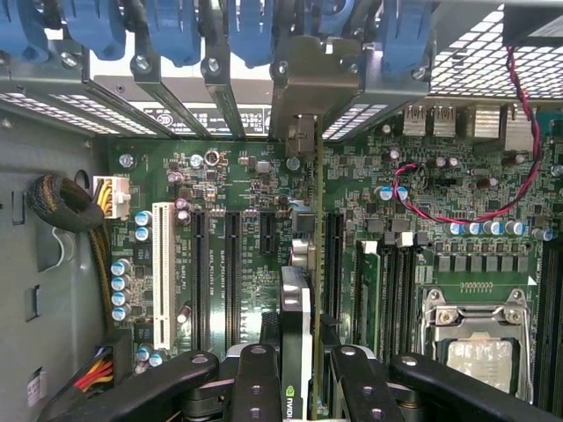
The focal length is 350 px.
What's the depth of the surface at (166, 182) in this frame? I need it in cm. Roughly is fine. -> 21 centimeters
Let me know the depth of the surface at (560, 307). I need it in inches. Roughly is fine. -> 9 inches
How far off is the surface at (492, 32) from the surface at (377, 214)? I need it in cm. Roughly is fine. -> 12 centimeters
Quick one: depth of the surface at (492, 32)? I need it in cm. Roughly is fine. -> 11 centimeters
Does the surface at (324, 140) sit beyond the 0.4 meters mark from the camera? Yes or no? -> No
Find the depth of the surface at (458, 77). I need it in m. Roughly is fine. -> 0.15 meters
